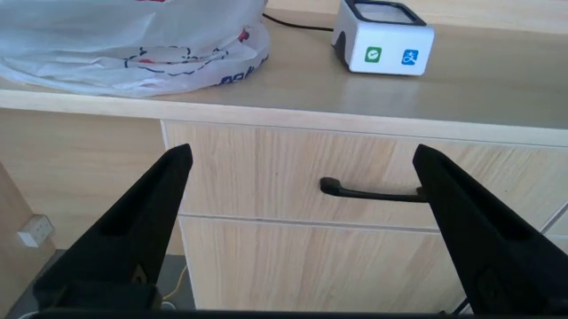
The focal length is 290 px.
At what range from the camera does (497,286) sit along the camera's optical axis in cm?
7.7

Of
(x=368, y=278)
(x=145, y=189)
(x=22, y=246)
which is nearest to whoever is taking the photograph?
(x=145, y=189)

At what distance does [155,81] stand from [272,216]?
0.200 meters

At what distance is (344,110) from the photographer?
26.6 cm

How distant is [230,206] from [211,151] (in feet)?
0.279

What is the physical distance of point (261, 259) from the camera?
411mm

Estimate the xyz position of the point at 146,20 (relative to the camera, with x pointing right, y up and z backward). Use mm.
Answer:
(-98, 107, -211)

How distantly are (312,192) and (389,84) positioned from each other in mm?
149

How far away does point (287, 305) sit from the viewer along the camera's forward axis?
1.608 feet

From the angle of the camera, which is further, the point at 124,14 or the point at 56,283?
the point at 124,14

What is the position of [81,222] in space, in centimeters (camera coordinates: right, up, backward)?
(-78.1, -23.0, -112.5)

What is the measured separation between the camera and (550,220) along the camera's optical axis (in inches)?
13.76

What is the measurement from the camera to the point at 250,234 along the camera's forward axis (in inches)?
14.92

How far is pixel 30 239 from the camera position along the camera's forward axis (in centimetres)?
100.0

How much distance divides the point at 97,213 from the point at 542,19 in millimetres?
1409

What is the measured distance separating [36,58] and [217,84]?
146 mm

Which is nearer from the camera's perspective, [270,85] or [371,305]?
[270,85]

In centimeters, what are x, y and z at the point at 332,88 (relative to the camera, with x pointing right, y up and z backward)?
(5.5, 8.0, -30.0)

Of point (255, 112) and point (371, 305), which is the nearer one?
point (255, 112)

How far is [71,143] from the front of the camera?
2.808 feet

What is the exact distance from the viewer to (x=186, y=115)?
0.264 m

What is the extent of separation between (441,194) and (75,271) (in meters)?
0.117

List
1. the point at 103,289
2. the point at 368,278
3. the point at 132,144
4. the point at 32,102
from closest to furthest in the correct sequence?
the point at 103,289 → the point at 32,102 → the point at 368,278 → the point at 132,144
